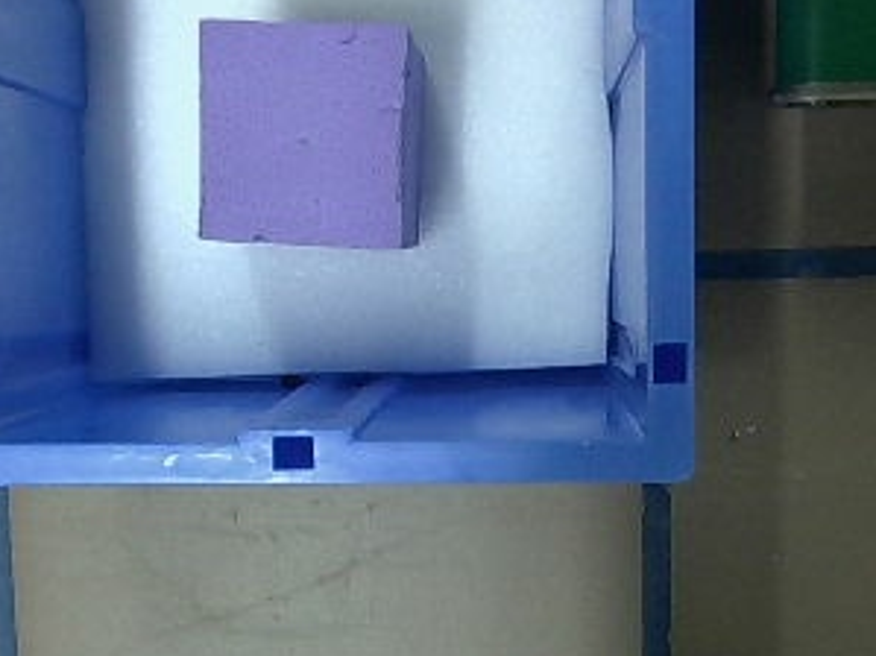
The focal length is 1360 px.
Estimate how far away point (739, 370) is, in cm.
46.8
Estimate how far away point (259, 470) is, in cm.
35.2
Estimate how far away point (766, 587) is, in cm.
47.8
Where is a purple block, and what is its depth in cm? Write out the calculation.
Location: (312, 133)
Edges: (312, 24), (312, 247)
Apparent size = 247 - 24 = 223 px
Physical size ≈ 6.3 cm
Depth = focal length × physical size / apparent size = 1360 × 6.3 / 223 = 38.4 cm
